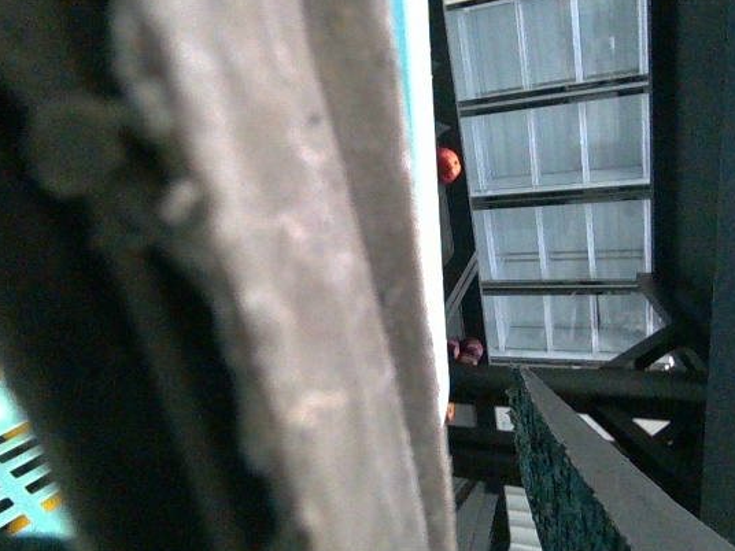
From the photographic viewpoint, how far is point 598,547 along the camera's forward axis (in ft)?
0.23

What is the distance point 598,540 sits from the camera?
69 mm

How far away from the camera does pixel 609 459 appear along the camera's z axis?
7.6cm

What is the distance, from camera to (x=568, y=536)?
78 mm

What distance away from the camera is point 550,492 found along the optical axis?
0.09 meters
